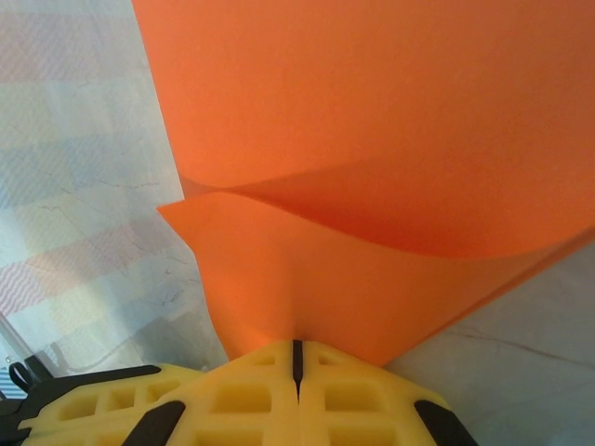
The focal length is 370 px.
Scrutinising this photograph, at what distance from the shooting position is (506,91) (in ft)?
0.157

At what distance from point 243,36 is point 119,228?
0.099m

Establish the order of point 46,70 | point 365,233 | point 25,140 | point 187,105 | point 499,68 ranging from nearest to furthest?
point 499,68 < point 365,233 < point 187,105 < point 46,70 < point 25,140

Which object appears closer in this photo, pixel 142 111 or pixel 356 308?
pixel 356 308

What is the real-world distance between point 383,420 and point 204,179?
6.9 centimetres

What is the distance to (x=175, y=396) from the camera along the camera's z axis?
0.214 ft

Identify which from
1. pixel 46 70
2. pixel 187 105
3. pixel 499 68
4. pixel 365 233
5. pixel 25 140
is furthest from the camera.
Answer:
pixel 25 140

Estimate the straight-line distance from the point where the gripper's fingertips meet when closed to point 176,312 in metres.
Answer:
0.063

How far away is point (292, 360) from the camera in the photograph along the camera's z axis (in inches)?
3.08

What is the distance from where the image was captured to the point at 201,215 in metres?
0.100

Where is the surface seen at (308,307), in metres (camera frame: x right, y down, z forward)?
(0.004, 0.019, 0.085)

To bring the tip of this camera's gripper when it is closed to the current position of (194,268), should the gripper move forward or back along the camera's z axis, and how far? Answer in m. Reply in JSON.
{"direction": "forward", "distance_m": 0.023}

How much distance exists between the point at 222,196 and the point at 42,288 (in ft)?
0.829

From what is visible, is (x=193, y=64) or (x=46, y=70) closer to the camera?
(x=193, y=64)

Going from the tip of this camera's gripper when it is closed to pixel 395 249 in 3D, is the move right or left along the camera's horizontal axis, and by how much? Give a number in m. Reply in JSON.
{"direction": "right", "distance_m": 0.017}

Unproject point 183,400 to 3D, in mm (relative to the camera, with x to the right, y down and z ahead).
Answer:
(-19, 31, 64)

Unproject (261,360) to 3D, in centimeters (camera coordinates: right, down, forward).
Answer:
(-0.7, 3.0, 7.9)

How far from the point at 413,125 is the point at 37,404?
130 mm

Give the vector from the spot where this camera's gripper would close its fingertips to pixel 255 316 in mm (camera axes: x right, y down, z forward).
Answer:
(-12, -10, 7)

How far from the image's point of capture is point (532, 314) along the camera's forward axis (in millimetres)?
55

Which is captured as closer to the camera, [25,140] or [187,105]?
[187,105]

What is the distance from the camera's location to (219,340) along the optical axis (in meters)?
0.123

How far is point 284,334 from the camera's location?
0.310 feet

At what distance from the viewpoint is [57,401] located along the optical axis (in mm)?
110

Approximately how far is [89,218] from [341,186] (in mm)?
133

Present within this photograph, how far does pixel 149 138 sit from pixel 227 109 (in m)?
0.037

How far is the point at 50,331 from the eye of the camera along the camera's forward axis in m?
0.311
